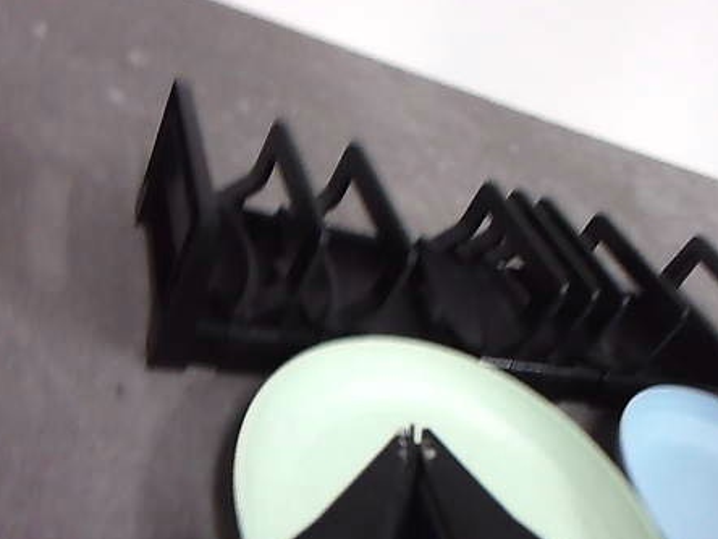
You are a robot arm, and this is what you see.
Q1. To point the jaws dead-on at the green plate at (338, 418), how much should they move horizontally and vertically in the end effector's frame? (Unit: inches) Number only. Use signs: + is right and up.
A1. -1.4, -3.8

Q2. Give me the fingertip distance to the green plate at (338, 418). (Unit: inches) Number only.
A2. 8.6

